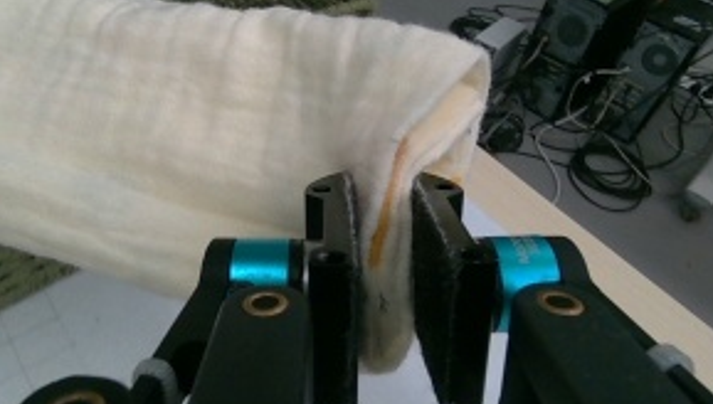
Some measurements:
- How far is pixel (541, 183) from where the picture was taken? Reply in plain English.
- The estimated depth of pixel (541, 183) from the camera is 1.43 m.
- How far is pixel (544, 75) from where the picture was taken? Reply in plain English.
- The estimated depth of pixel (544, 75) from the camera is 1.54 m.
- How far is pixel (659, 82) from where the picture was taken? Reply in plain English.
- The estimated depth of pixel (659, 82) from the camera is 1.45 m.
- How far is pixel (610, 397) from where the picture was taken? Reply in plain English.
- The estimated depth of pixel (610, 397) from the camera is 0.05 m.
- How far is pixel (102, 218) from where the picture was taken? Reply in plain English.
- The estimated depth of pixel (102, 218) from the camera is 0.11 m.
